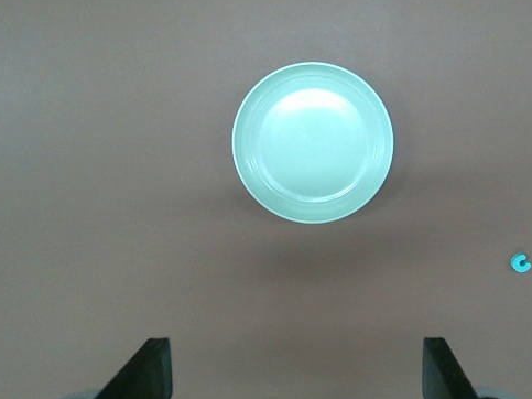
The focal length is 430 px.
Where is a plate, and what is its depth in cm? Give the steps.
Position in the image: (313, 128)
Opposite edges: (312, 62), (312, 223)
Span in the image = 223 - 62 = 161 px
Physical span: about 19.8 cm
Depth = focal length * physical span / span in the image = 430 * 19.8 / 161 = 52.9 cm
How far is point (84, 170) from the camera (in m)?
0.556
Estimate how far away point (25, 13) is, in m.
0.522
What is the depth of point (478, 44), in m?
0.524
